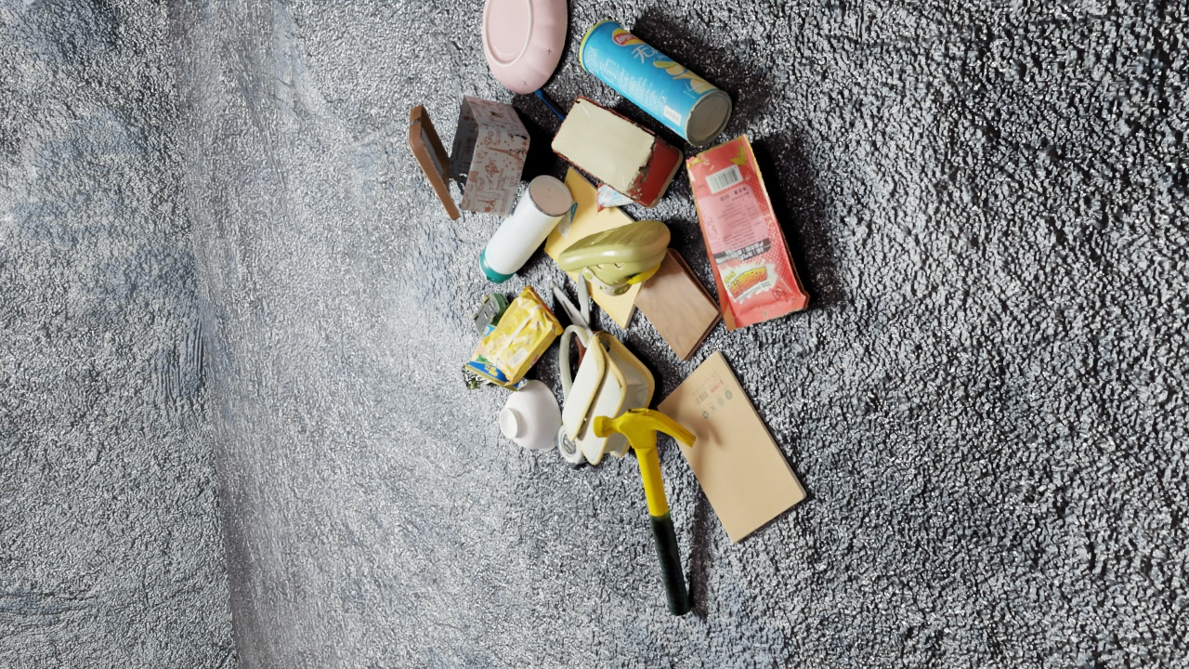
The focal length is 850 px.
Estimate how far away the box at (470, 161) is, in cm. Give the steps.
Edges: (469, 96), (469, 211)
Real span across the line of sight ≈ 17.0 cm
Apparent span = 211 − 96 = 115 px
Distance = focal length × real span ÷ apparent span = 850 × 17.0 ÷ 115 = 125.7 cm
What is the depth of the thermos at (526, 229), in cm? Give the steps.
Edges: (560, 180), (489, 280)
Real span across the line of sight ≈ 18.5 cm
Apparent span = √((560 − 489)² + (280 − 180)²) = 123 px
Distance = focal length × real span ÷ apparent span = 850 × 18.5 ÷ 123 = 127.8 cm
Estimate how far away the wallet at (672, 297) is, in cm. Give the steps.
Edges: (670, 248), (685, 359)
Real span across the line of sight ≈ 14.4 cm
Apparent span = √((685 − 670)² + (359 − 248)²) = 112 px
Distance = focal length × real span ÷ apparent span = 850 × 14.4 ÷ 112 = 109.3 cm
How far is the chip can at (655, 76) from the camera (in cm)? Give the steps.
Edges: (584, 36), (724, 129)
Real span across the line of sight ≈ 20.3 cm
Apparent span = √((724 − 584)² + (129 − 36)²) = 168 px
Distance = focal length × real span ÷ apparent span = 850 × 20.3 ÷ 168 = 102.7 cm
